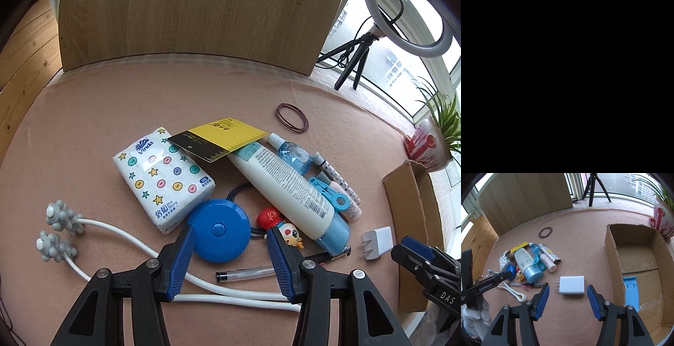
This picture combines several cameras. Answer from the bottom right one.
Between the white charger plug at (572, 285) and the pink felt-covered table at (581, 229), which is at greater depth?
the pink felt-covered table
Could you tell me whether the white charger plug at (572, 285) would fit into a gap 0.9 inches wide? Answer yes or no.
no
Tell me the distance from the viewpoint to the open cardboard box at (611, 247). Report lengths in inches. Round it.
5 inches
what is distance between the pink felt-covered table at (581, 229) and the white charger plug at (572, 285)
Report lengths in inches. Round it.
7 inches
